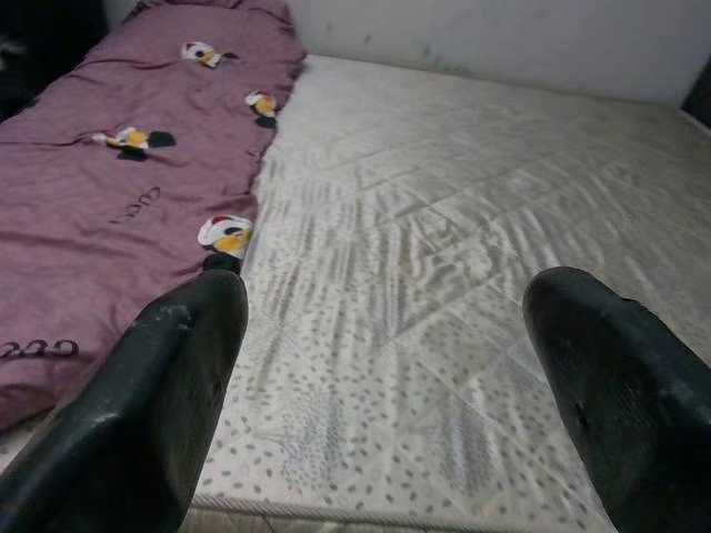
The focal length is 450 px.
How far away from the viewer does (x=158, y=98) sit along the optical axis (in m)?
0.947

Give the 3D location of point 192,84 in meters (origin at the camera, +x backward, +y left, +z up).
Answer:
(-1.017, 0.366, 0.408)

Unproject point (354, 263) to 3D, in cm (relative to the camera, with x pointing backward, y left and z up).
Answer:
(-67.0, 0.2, 0.4)

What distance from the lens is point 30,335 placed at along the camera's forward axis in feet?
1.382

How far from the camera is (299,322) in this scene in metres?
0.570

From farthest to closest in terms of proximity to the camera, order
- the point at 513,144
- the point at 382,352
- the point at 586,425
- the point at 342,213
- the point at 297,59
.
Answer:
the point at 297,59 > the point at 513,144 > the point at 342,213 > the point at 382,352 > the point at 586,425

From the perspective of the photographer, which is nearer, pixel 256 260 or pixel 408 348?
pixel 408 348

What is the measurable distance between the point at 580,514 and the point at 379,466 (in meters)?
0.196

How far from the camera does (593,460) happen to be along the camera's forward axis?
0.256ft

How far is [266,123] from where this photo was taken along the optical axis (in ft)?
3.140

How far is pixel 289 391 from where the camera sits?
1.621ft

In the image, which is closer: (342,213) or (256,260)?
(256,260)

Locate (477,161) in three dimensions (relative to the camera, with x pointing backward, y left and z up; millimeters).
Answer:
(-982, -263, 228)

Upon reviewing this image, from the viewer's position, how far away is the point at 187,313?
74mm

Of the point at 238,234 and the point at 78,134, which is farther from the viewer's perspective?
the point at 78,134

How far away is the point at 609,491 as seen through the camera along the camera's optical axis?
0.074 metres

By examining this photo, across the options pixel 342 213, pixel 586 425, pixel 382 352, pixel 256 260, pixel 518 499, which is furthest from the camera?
pixel 342 213

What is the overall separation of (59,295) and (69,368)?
0.078 m

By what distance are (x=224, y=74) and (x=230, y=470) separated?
0.946 meters

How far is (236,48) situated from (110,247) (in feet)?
2.632

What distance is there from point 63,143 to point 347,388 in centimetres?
68.3

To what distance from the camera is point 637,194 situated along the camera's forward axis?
37.91 inches

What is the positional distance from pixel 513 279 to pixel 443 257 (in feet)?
0.362
